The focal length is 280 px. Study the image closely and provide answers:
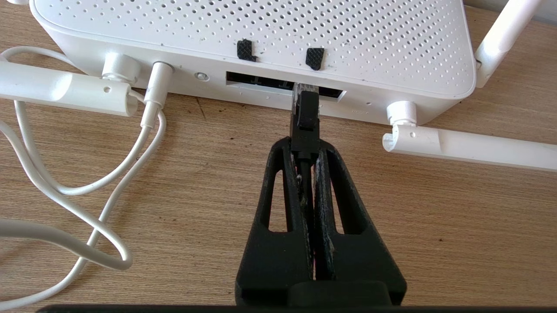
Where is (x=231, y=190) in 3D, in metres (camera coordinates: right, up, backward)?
(-0.025, -0.015, -0.143)

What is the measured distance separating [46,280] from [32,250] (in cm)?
1.5

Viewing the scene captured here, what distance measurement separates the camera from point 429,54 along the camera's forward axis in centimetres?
14.2

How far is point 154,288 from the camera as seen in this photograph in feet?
0.405

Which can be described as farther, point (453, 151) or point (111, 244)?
point (453, 151)

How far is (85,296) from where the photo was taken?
11.8 centimetres

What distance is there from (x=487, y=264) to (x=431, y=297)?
0.132ft

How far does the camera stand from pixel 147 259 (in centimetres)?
12.6

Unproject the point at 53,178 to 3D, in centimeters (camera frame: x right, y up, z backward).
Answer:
(-10.5, -0.8, -12.9)

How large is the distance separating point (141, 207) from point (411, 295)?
142mm

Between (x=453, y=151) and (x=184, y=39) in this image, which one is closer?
(x=184, y=39)

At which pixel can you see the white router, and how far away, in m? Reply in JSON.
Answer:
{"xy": [261, 38], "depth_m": 0.126}

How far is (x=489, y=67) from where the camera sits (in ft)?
0.515

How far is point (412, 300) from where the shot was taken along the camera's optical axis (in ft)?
0.475

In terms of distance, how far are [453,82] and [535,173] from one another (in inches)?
3.98

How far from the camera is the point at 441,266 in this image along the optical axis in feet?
0.497

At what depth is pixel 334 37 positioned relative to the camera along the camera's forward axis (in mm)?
134

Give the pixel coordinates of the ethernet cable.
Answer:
[305, 117]
